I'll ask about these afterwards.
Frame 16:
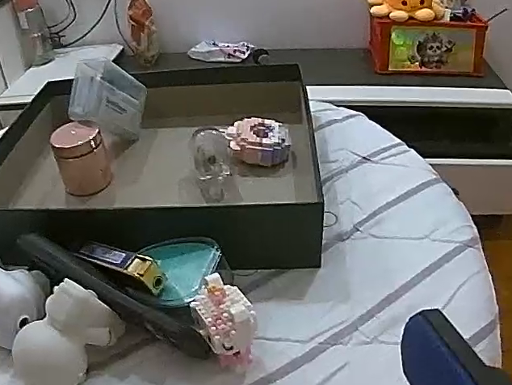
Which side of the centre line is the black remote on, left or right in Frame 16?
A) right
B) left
B) left

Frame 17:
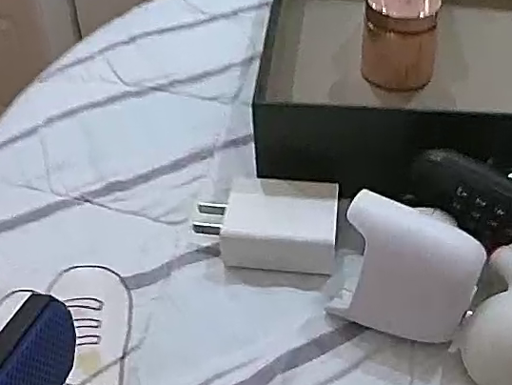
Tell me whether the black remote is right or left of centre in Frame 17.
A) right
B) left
A) right

